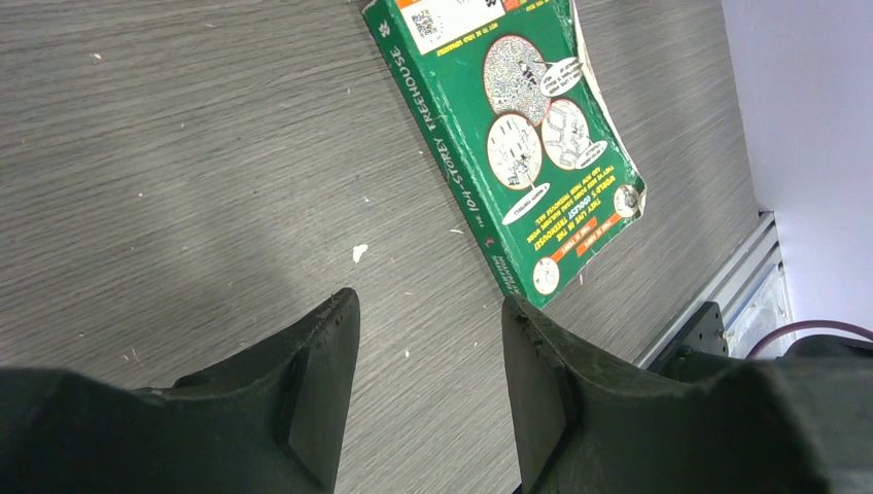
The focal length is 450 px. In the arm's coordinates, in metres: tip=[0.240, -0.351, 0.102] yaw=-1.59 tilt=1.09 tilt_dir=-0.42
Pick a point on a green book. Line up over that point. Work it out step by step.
Green book: pixel (486, 57)
Going straight down, the gripper lands at: (326, 297)
Offset right in the picture ~ 0.075 m
Offset up in the picture ~ 0.132 m
Picture right, in the arm's axes = (cos(yaw), sin(yaw)) = (cos(-1.59), sin(-1.59)) = (-0.019, -1.000)
Picture up, in the arm's axes = (-sin(yaw), cos(yaw)) = (1.000, -0.019)
Move = offset right * picture right + offset up * picture up = 0.075 * (-0.019, -1.000) + 0.132 * (1.000, -0.019) = (0.131, -0.078) m
Goal = tip + move = (0.240, -0.351) + (0.131, -0.078) = (0.371, -0.429) m
Distance to move = sqrt(0.131**2 + (-0.078)**2) = 0.152 m
Already lined up (within 0.02 m)? 0.152 >= 0.02, so no
